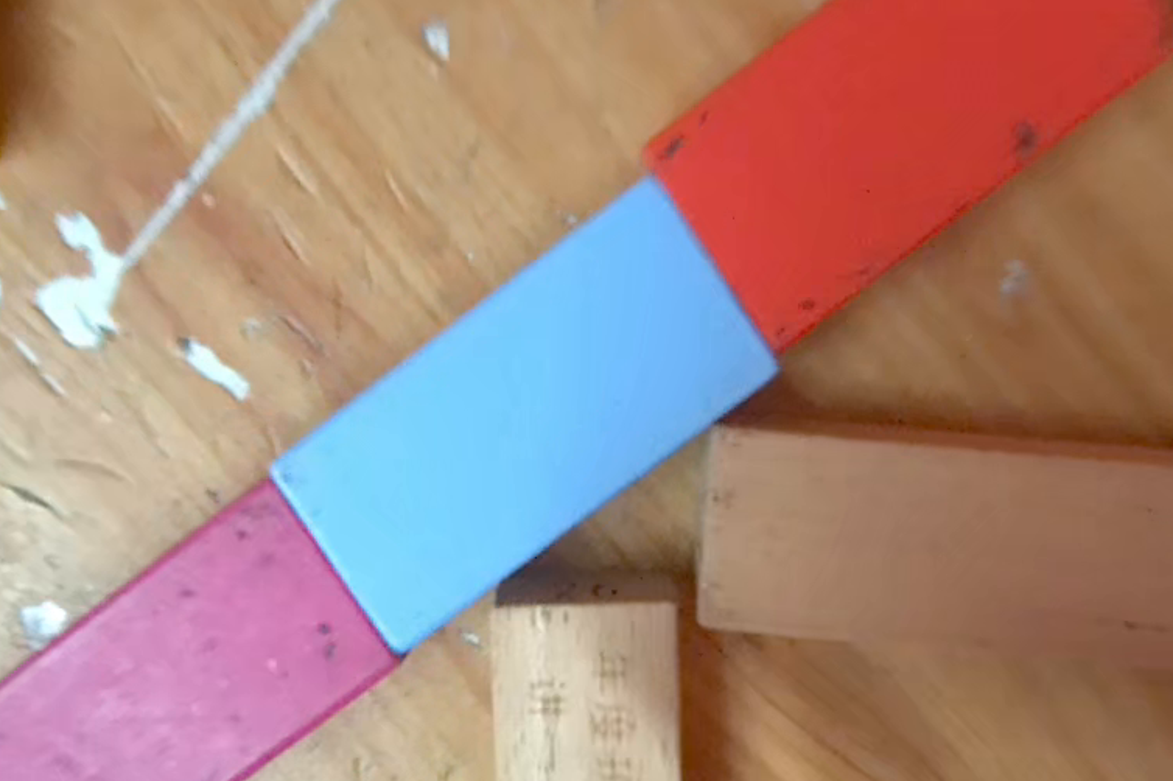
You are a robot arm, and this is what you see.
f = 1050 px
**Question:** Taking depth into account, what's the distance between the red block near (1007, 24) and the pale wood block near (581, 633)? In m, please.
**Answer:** About 0.089 m.

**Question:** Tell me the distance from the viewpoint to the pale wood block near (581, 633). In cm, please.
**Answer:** Approximately 13.6 cm.

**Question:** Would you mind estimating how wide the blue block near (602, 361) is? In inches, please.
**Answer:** I'd say 1.1 in.

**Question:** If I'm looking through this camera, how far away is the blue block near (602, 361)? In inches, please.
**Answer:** The camera is 5.2 in from the blue block near (602, 361).

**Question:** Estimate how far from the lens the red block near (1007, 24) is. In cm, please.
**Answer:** Maybe 12.7 cm.

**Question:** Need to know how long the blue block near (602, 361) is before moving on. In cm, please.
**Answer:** 6.0 cm end to end.

